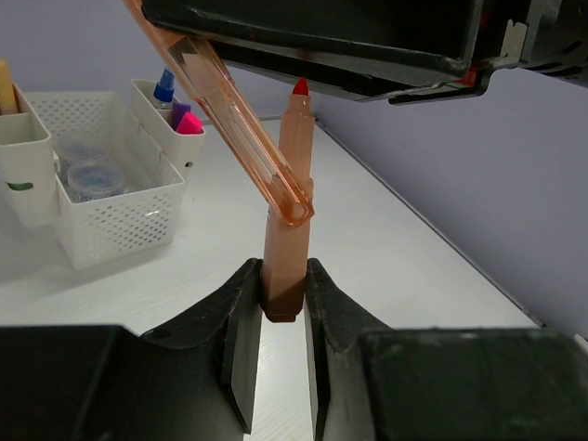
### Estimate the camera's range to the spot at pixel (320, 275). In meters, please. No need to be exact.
Approximately 0.12 meters

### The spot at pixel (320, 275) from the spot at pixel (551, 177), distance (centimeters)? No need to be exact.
Approximately 66 centimeters

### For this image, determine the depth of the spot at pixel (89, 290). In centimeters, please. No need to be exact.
Approximately 39 centimeters

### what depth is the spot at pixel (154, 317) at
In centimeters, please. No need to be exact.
Approximately 39 centimeters

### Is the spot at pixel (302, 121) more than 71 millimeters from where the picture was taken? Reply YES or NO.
YES

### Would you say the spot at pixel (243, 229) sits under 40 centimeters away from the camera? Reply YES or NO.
NO

